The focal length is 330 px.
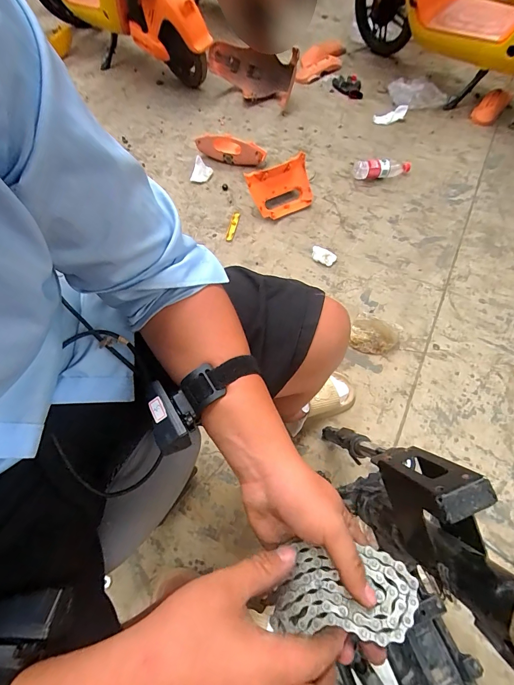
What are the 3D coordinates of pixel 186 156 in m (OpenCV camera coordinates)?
(-0.296, -0.783, 1.398)

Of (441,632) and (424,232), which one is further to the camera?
(424,232)

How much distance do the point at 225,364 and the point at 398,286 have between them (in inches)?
36.18

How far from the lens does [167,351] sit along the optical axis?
13.12 inches

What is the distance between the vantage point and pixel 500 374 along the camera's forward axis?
0.903 meters

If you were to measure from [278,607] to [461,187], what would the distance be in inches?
59.51

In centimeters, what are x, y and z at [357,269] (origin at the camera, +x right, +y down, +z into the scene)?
(33.5, -24.1, 110.1)

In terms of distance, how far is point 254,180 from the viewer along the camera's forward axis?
1174mm

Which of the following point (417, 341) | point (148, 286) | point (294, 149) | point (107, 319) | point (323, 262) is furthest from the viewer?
point (294, 149)

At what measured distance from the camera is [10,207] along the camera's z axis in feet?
0.597

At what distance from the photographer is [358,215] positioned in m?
1.244

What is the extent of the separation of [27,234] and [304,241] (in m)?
1.036

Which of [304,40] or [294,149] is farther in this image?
[304,40]

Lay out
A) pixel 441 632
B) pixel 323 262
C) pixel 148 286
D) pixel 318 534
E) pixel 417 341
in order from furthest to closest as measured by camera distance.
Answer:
1. pixel 323 262
2. pixel 417 341
3. pixel 441 632
4. pixel 148 286
5. pixel 318 534

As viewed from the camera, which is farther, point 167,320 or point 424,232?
point 424,232

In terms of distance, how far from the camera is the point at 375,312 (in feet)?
3.383

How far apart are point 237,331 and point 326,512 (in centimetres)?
18.1

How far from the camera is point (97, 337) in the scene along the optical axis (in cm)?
37.0

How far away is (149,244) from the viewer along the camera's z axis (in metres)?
0.289

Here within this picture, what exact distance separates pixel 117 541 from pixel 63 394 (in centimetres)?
19.3

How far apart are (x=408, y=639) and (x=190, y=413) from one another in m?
0.639

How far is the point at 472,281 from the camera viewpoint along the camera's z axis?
3.515 ft

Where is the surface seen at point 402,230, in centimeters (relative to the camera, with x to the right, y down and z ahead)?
(51.9, -39.8, 118.1)
